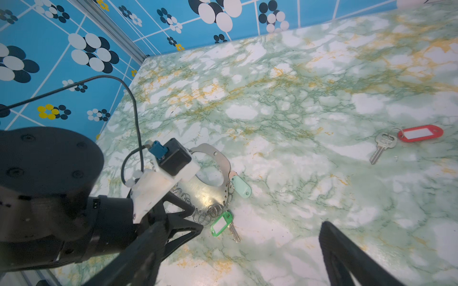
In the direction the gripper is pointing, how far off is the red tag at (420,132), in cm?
15 centimetres

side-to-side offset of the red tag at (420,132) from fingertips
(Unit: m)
Right by 0.26 metres

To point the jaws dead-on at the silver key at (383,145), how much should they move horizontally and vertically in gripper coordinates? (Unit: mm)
Right by 218 millimetres; down by 33 millimetres

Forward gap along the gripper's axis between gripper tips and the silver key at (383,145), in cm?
15 centimetres

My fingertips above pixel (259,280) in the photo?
Yes

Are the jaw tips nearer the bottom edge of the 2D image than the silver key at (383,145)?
Yes

